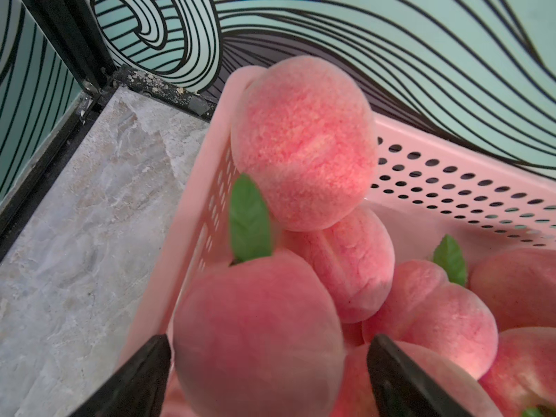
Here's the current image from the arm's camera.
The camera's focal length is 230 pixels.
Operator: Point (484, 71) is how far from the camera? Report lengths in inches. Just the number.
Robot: 6.5
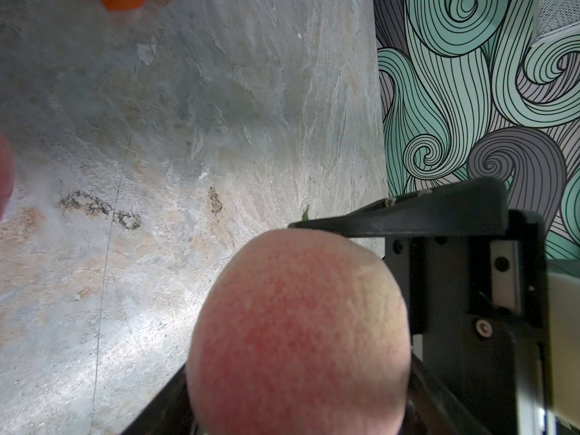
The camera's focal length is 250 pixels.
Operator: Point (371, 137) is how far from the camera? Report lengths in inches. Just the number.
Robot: 23.1
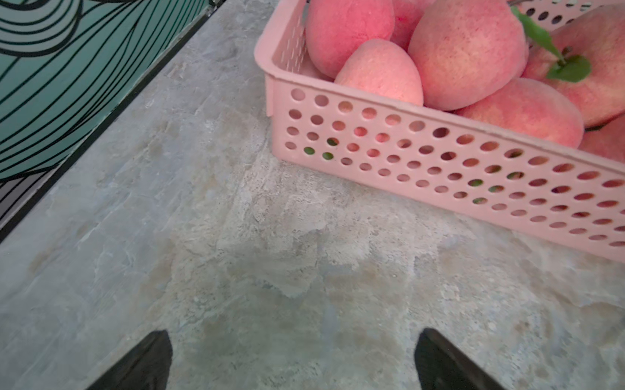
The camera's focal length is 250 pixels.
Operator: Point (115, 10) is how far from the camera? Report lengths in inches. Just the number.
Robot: 9.3
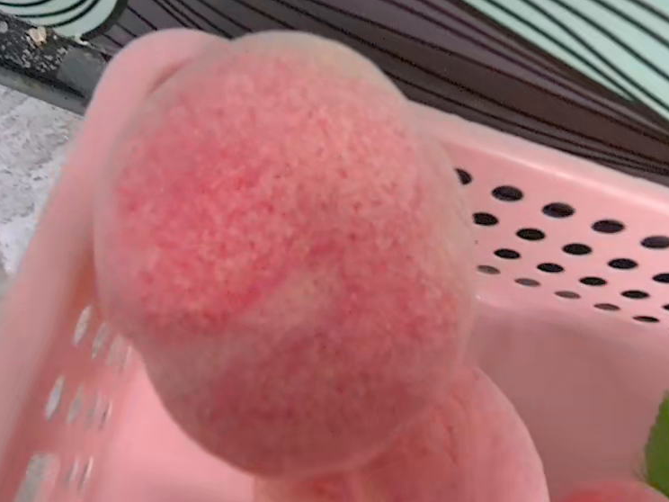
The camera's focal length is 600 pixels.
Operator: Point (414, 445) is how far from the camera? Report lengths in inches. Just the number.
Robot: 5.4
